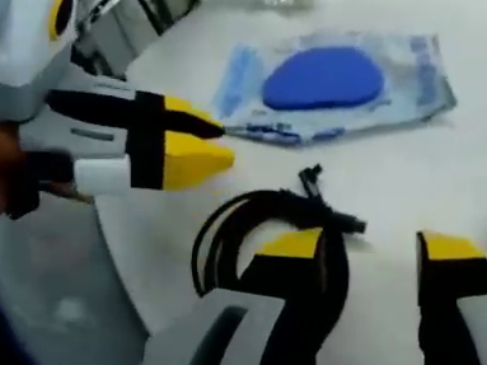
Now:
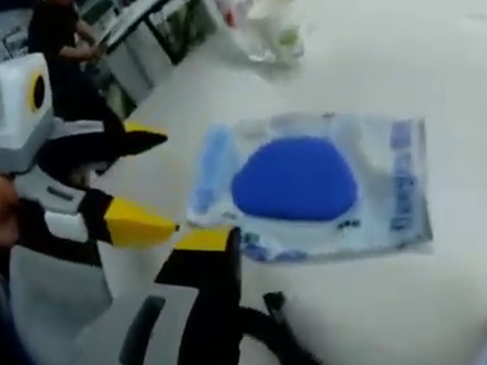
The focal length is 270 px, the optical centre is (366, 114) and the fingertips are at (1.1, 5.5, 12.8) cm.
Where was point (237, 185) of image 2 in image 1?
[267, 87]
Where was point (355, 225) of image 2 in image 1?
[385, 104]
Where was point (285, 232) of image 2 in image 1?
[317, 118]
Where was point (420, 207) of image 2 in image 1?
[442, 86]
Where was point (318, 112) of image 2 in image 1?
[343, 31]
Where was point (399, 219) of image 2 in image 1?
[424, 96]
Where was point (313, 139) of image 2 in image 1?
[340, 48]
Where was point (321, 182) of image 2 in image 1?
[351, 75]
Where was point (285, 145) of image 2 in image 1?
[313, 54]
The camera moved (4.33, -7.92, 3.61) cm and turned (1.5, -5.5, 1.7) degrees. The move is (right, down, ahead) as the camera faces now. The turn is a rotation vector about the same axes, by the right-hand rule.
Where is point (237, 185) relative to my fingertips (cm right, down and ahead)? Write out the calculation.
In image 1: (267, 87)
Lens distortion: too large to triangulate
Estimated depth ≈ 21.2 cm
Right of the camera ≈ -11.4 cm
Down from the camera ≈ 6.2 cm
Offset = (right, down, depth) - fingertips = (-11.4, 6.2, 21.2) - (1.1, 5.5, 12.8) = (-12.5, 0.7, 8.4) cm
Would the fingertips close on that exact spot? no
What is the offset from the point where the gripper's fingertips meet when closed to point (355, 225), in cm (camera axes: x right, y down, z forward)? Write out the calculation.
In image 1: (385, 104)
Lens distortion: small
Without the rotation = (385, 104) rotated by (-1.5, 5.5, -1.7) degrees = (411, 110)
Shift in y = 110 - 225 = -115 px
Pixels from centre = 110 - 114 = -4 px
Depth = (focal length · move down - pixels from centre · move ahead) / shift = (270 · (-7.92) - (-4) · 3.61) / (-115) = (-2138.4 - (-14.44)) / (-115) = -2123.96 / (-115) = 18.5 cm
Right of the camera ≈ -0.8 cm
Down from the camera ≈ 8.1 cm
Offset = (right, down, depth) - fingertips = (-0.8, 8.1, 18.5) - (1.1, 5.5, 12.8) = (-1.9, 2.6, 5.7) cm
Would the fingertips close on that exact spot? no
